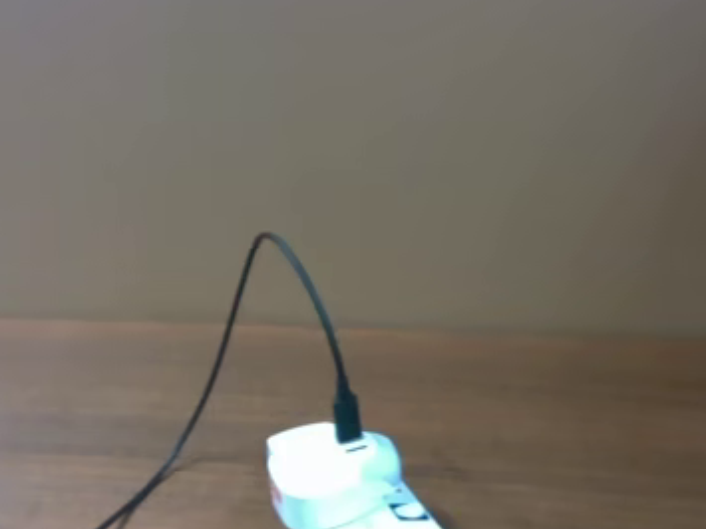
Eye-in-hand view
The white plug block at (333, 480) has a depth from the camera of 34 centimetres.
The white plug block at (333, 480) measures 7 centimetres across.
